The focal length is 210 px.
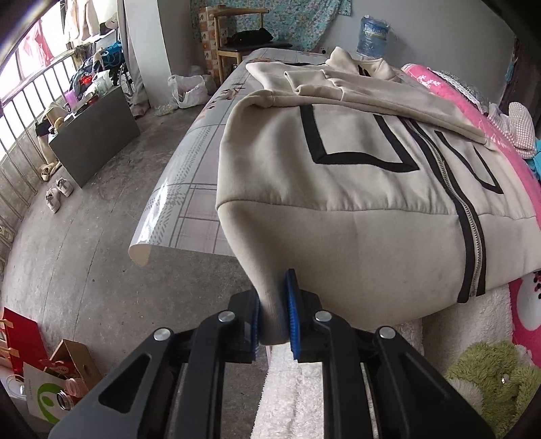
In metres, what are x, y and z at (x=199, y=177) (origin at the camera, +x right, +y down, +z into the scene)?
(-0.063, -0.045, 0.174)

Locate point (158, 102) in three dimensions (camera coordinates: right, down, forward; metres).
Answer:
(-0.906, -1.011, 1.272)

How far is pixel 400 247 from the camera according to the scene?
0.435 ft

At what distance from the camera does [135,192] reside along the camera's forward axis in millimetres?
821

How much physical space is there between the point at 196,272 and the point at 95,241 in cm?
54.5

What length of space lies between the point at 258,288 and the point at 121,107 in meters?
1.394

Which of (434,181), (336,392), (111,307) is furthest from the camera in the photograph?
(111,307)

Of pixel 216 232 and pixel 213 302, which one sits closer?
pixel 216 232

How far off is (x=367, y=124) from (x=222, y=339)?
0.268 metres

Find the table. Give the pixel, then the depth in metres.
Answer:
(189, 189), 0.166 metres

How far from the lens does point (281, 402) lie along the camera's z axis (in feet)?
0.403

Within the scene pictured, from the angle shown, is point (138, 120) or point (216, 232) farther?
point (138, 120)

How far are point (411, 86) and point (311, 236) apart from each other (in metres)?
0.462

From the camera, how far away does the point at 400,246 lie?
0.437 ft

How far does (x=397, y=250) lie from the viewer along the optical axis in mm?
132

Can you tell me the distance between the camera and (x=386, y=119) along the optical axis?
235mm

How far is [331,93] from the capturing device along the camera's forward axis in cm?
23.6

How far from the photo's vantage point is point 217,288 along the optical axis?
0.600 m
